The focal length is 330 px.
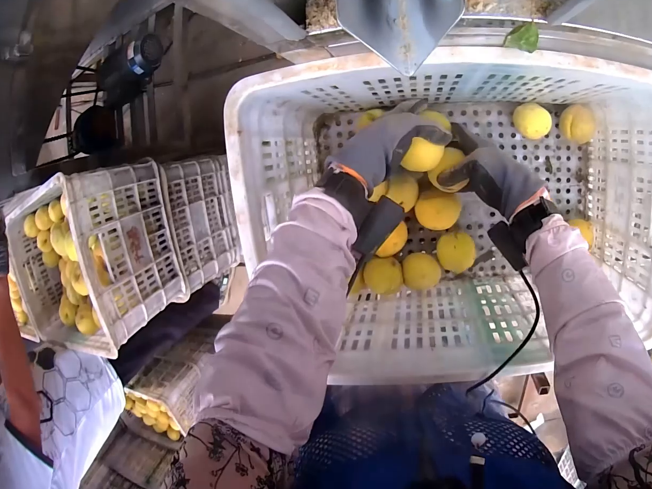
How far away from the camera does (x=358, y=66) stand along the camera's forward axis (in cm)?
27.9

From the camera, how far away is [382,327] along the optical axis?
18.30 inches

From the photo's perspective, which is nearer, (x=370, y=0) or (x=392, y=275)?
(x=370, y=0)

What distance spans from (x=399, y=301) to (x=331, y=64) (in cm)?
38.4

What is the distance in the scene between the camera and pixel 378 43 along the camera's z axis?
0.192 metres

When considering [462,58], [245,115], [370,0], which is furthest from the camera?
[245,115]

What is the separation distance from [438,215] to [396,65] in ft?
1.080

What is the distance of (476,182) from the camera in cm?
39.9

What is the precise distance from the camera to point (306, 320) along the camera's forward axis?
0.278 meters

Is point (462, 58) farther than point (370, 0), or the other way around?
point (462, 58)

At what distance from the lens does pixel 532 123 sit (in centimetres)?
41.8

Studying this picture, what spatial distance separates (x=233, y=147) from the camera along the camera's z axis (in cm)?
33.4

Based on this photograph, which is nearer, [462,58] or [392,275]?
[462,58]

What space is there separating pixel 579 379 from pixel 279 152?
43.6 cm

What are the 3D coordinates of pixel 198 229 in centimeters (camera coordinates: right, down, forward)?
(-35.4, -4.0, 85.4)

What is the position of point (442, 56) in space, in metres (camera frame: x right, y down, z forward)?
(0.096, -0.175, 0.253)

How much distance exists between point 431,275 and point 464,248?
0.075m

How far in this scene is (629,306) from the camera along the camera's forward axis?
0.327m

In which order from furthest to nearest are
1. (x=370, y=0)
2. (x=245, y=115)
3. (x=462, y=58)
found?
(x=245, y=115)
(x=462, y=58)
(x=370, y=0)

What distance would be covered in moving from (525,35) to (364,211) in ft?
0.781

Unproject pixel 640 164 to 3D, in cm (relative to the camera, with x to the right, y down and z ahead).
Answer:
(42.6, -12.2, 28.9)

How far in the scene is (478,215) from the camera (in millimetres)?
535

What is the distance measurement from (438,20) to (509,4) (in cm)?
6.3
